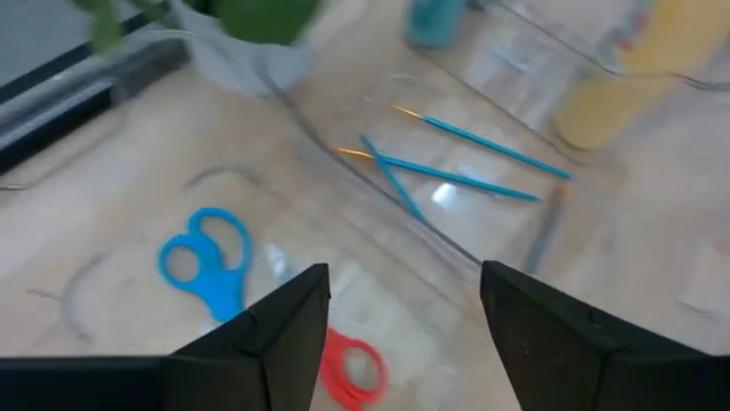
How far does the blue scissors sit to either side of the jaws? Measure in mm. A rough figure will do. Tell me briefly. Looks like 107 millimetres to the left.
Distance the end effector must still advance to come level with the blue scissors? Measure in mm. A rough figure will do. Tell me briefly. 108 millimetres along the approach axis.
